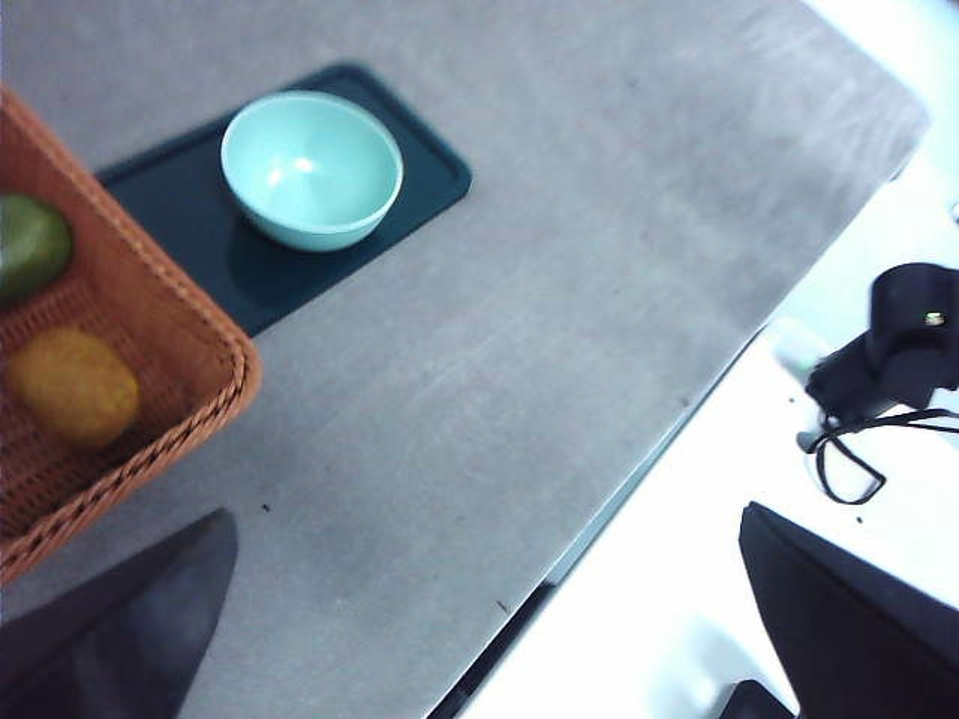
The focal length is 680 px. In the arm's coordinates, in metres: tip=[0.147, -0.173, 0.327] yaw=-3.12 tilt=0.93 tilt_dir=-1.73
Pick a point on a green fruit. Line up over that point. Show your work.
Green fruit: at (35, 231)
Where the gripper would land: (365, 697)
Offset right in the image ≈ -0.216 m
Offset up in the image ≈ 0.231 m
Image right, in the arm's axes = (cos(yaw), sin(yaw)) = (cos(-3.12), sin(-3.12)) = (-1.000, -0.022)
Image up, in the arm's axes = (-sin(yaw), cos(yaw)) = (0.022, -1.000)
Move = offset right · image right + offset up · image up = -0.216 · (-1.000, -0.022) + 0.231 · (0.022, -1.000) = (0.221, -0.226) m
New position = tip + move = (0.147, -0.173) + (0.221, -0.226) = (0.368, -0.399) m
Distance to move = √(0.221² + (-0.226)²) = 0.316 m
Lined up already (within 0.02 m)? 0.316 ≥ 0.02, so no
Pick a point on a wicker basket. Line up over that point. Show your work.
Wicker basket: at (122, 291)
Where the gripper would land: (365, 697)
Offset right in the image ≈ -0.171 m
Offset up in the image ≈ 0.217 m
Image right, in the arm's axes = (cos(yaw), sin(yaw)) = (cos(-3.12), sin(-3.12)) = (-1.000, -0.022)
Image up, in the arm's axes = (-sin(yaw), cos(yaw)) = (0.022, -1.000)
Move = offset right · image right + offset up · image up = -0.171 · (-1.000, -0.022) + 0.217 · (0.022, -1.000) = (0.176, -0.213) m
New position = tip + move = (0.147, -0.173) + (0.176, -0.213) = (0.323, -0.386) m
Distance to move = √(0.176² + (-0.213)²) = 0.276 m
Lined up already (within 0.02 m)? 0.276 ≥ 0.02, so no
